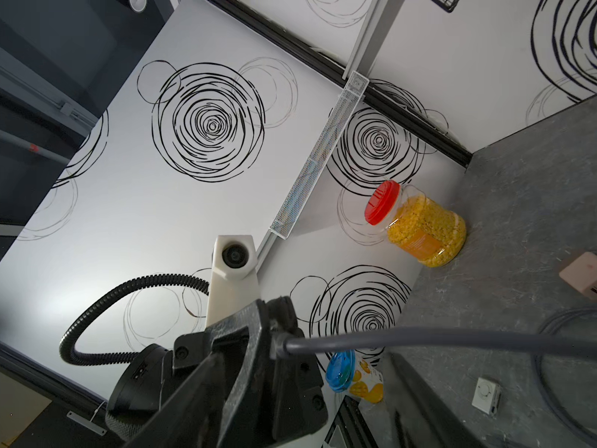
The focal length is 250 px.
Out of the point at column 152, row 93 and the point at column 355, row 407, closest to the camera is the point at column 355, row 407.
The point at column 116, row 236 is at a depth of 65.9 cm.
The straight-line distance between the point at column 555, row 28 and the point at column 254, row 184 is 66.5 cm.
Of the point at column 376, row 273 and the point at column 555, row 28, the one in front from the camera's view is the point at column 555, row 28.
